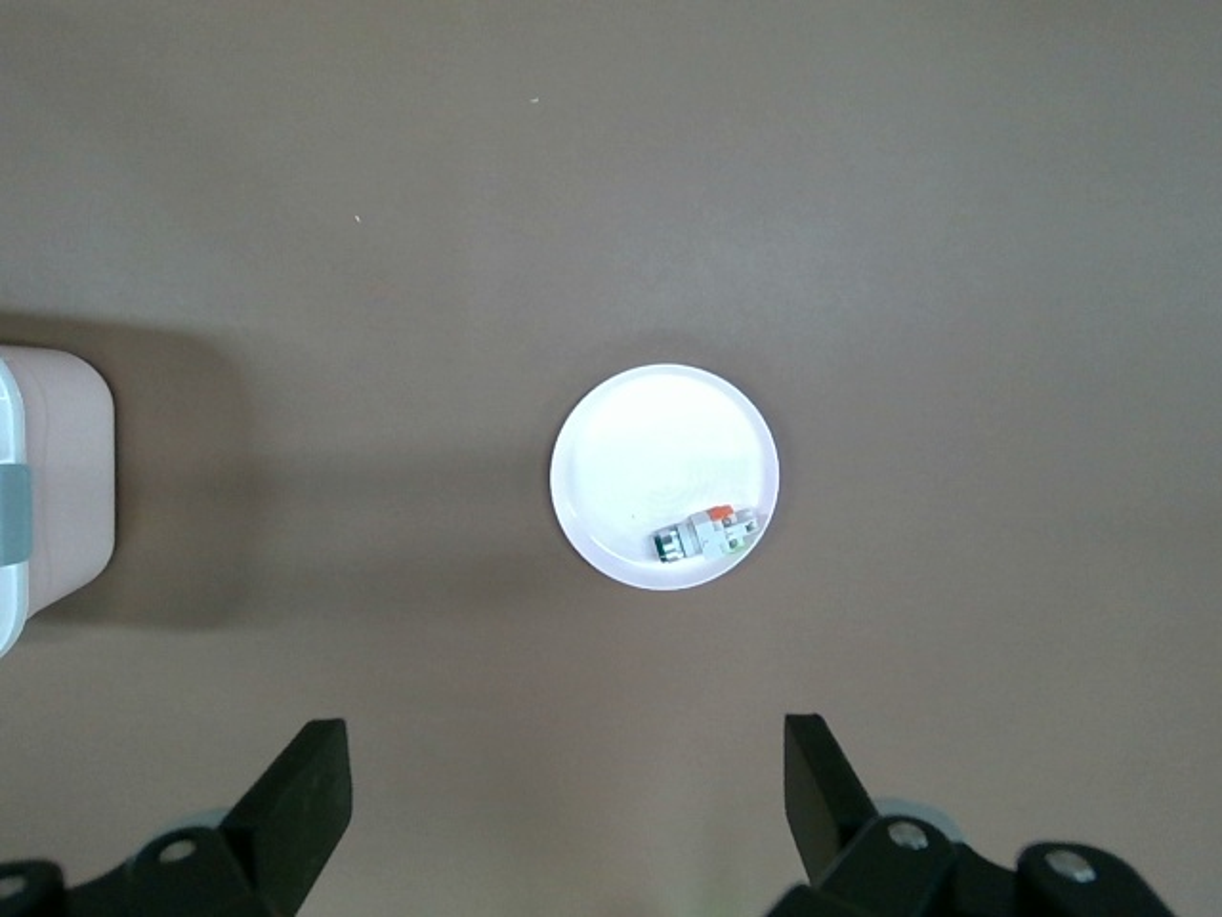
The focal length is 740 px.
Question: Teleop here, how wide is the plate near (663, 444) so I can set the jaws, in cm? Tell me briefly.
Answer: Measured across, the plate near (663, 444) comes to 18.6 cm.

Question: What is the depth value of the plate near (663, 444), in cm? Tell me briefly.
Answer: From the lens, the plate near (663, 444) is about 60.7 cm away.

